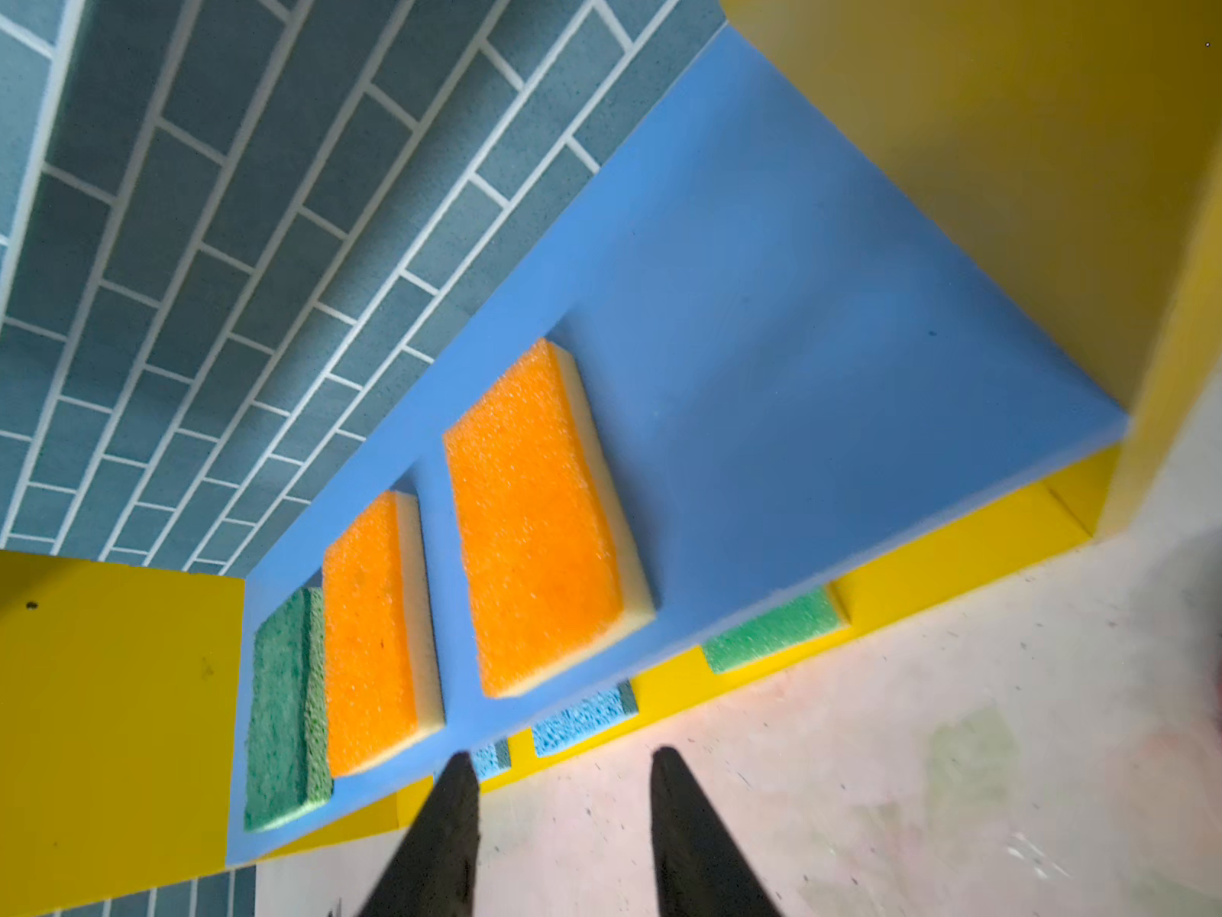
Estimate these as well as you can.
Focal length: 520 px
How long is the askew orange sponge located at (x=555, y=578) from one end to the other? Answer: 4.5 inches
